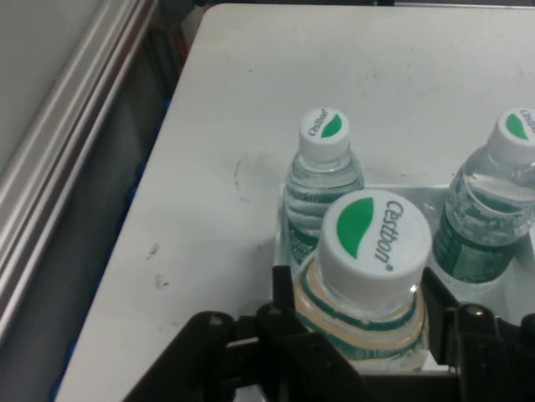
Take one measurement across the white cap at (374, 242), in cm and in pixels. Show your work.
Real size ≈ 3.7 cm
Endpoints: (362, 305), (385, 191)
Apparent size = √((385 - 362)² + (305 - 191)²) = 116 px
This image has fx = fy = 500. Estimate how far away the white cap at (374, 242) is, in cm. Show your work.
Distance = focal length × real size / apparent size = 500 × 3.7 / 116 = 15.9 cm
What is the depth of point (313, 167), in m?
0.337
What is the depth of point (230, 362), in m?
0.129
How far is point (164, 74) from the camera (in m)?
1.064
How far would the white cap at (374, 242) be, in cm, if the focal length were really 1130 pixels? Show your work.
Distance = focal length × real size / apparent size = 1130 × 3.7 / 116 = 36.0 cm
